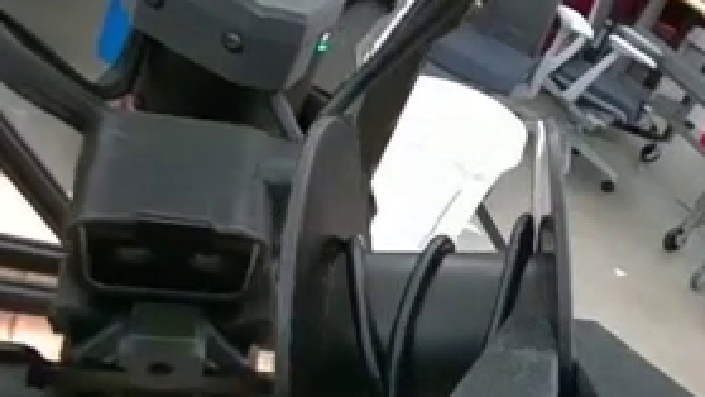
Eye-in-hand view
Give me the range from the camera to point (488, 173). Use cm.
It's about 197.6 centimeters away.
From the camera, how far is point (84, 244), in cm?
The camera is 21.8 centimeters from point (84, 244).
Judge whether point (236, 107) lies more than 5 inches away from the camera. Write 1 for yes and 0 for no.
1
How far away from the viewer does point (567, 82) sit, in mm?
Point (567, 82) sits about 3704 millimeters away.
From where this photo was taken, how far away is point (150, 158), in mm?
The depth is 217 millimeters.
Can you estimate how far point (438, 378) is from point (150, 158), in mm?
~117 millimeters
